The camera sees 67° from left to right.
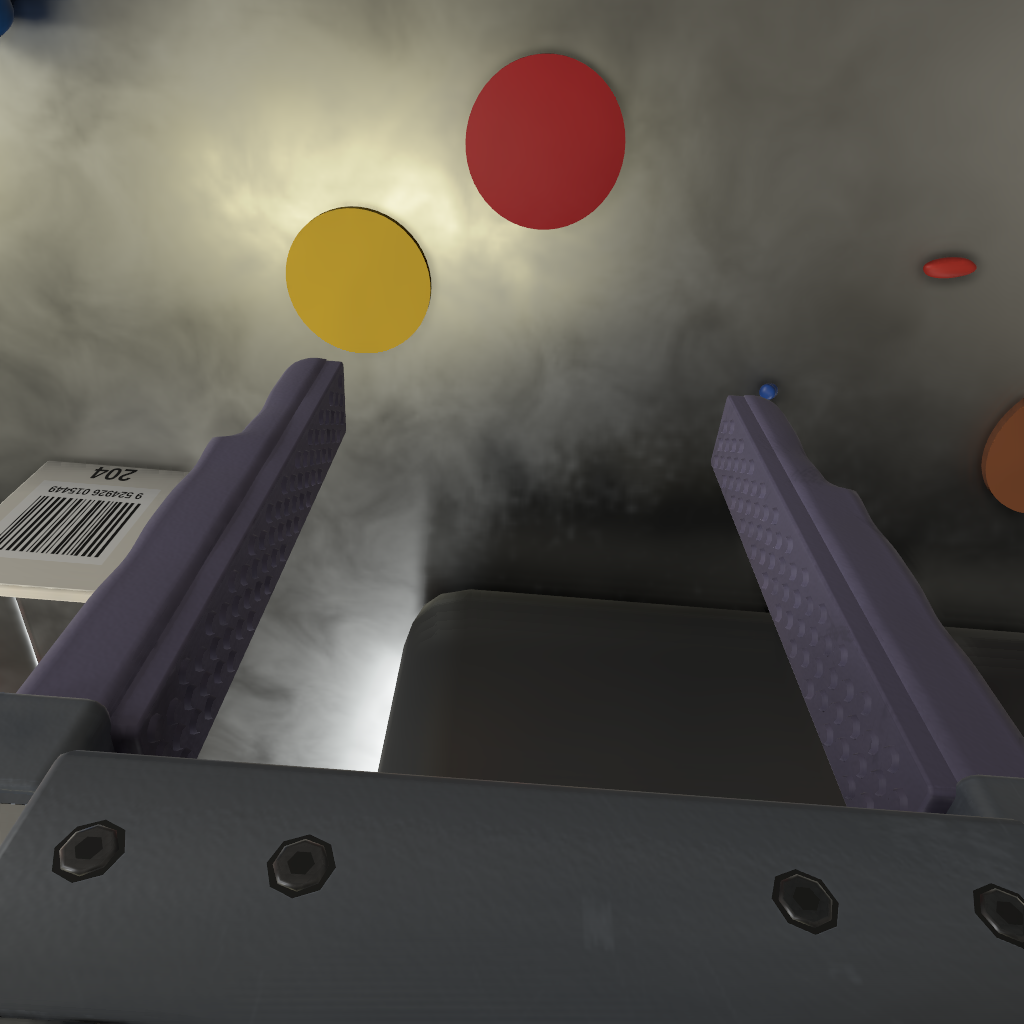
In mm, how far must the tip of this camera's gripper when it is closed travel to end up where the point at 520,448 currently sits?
293

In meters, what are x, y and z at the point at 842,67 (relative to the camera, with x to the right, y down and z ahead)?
(0.151, -0.203, 0.350)

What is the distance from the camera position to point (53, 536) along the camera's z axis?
1.334 feet

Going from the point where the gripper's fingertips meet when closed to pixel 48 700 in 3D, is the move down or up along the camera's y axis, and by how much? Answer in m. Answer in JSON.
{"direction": "down", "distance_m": 0.040}

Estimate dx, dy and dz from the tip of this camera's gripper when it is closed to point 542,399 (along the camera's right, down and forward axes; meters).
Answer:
(0.013, -0.043, 0.275)

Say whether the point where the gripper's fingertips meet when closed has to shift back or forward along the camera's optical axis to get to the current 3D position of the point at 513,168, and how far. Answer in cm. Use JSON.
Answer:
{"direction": "forward", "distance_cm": 20.2}

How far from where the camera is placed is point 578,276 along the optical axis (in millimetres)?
403

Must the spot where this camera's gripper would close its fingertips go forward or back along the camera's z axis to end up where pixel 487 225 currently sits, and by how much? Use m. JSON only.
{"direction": "forward", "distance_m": 0.224}

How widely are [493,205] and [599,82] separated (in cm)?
7.2

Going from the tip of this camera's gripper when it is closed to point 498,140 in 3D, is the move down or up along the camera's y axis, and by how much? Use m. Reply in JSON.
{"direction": "up", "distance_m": 0.154}

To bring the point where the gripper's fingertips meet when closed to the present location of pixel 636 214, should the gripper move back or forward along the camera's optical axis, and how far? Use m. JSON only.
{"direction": "forward", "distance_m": 0.219}

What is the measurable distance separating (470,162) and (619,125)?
0.237ft

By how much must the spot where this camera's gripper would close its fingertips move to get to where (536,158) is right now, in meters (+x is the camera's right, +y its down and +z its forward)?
(0.007, -0.147, 0.199)

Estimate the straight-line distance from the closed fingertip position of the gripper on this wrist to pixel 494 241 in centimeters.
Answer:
25.7

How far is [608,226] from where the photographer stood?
39.0 centimetres

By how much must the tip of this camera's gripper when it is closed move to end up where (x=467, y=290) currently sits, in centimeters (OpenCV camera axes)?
(-2.8, -9.7, 24.2)

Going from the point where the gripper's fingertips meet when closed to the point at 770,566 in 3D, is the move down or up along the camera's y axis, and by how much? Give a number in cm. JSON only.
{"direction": "down", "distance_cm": 3.1}

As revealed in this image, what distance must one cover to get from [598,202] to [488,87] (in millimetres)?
73

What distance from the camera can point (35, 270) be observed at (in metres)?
0.409

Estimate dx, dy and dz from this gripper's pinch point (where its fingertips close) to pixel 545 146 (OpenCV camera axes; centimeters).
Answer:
(1.1, -15.1, 19.6)
